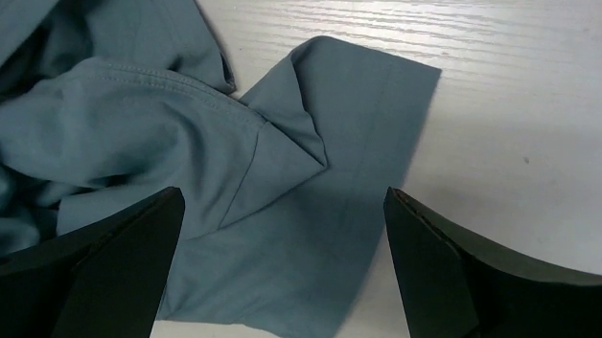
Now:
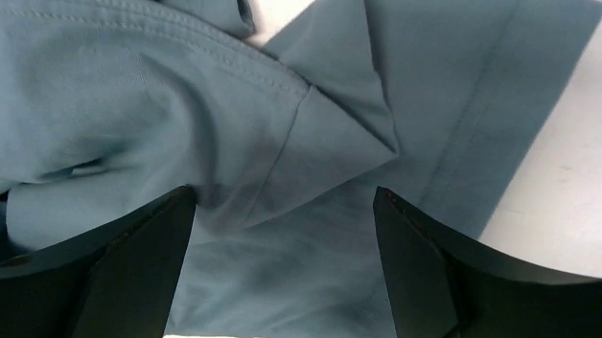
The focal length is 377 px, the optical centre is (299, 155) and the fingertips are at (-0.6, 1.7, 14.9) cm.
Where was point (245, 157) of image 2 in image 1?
[226, 169]
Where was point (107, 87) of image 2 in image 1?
[139, 122]
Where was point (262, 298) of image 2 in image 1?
[239, 287]
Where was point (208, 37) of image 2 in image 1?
[203, 91]
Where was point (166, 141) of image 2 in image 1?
[173, 158]
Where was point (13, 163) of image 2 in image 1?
[75, 170]
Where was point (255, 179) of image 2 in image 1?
[232, 185]
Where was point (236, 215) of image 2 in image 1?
[217, 214]
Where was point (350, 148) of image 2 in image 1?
[294, 163]
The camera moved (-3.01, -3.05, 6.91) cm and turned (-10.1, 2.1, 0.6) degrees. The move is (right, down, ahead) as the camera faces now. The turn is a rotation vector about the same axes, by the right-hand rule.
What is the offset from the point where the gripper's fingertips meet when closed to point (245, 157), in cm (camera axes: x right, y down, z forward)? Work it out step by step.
In image 1: (226, 169)
Lens distortion: small
Without the rotation = (226, 169) rotated by (10.1, -2.1, -0.6) degrees = (211, 103)
Disparity in y = 103 - 157 = -54 px
Pixels from centre = 103 - 155 = -52 px
Depth = (focal length · move down - pixels from centre · move ahead) / disparity = (377 · (-3.05) - (-52) · 6.91) / (-54) = (-1149.85 - (-359.32)) / (-54) = -790.53 / (-54) = 14.6 cm
Right of the camera = (x - centre x) · depth / focal length = (245 - 299) · 14.6 / 377 = -2.1 cm
Down from the camera = (y - centre y) · depth / focal length = (157 - 155) · 14.6 / 377 = 0.1 cm
From the fingertips = (right, down, depth) - fingertips = (-2.1, 0.1, 14.6) - (-0.6, 1.7, 14.9) = (-1.5, -1.6, -0.3) cm
If I closed now, would that point be between the fingertips? maybe
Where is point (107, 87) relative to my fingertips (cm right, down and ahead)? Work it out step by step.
In image 1: (139, 122)
Lens distortion: small
Without the rotation = (139, 122) rotated by (10.1, -2.1, -0.6) degrees = (116, 54)
Disparity in y = 54 - 87 = -33 px
Pixels from centre = 54 - 155 = -101 px
Depth = (focal length · move down - pixels from centre · move ahead) / disparity = (377 · (-3.05) - (-101) · 6.91) / (-33) = (-1149.85 - (-697.91)) / (-33) = -451.94 / (-33) = 13.7 cm
Right of the camera = (x - centre x) · depth / focal length = (107 - 299) · 13.7 / 377 = -7.0 cm
Down from the camera = (y - centre y) · depth / focal length = (87 - 155) · 13.7 / 377 = -2.5 cm
From the fingertips = (right, down, depth) - fingertips = (-7.0, -2.5, 13.7) - (-0.6, 1.7, 14.9) = (-6.4, -4.2, -1.2) cm
If I closed now, would that point be between the fingertips? no
